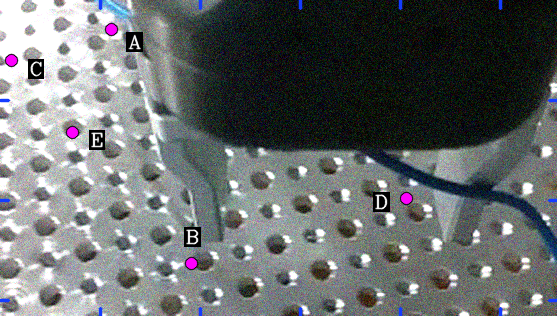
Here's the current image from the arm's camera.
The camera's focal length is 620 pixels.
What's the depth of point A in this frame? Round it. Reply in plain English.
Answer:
The distance between the lens and point A is 29 centimeters.
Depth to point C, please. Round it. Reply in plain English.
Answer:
Point C lies at roughly 28 centimeters from the camera.
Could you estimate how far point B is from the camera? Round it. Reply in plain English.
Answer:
The camera's distance to point B comes out to 24 centimeters.
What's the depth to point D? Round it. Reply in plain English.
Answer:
The distance from the camera to point D is 25 centimeters.
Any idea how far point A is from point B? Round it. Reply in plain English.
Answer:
distance from point A to point B is roughly 12 centimeters
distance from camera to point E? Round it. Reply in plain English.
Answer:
From the lens, point E is about 26 centimeters away.
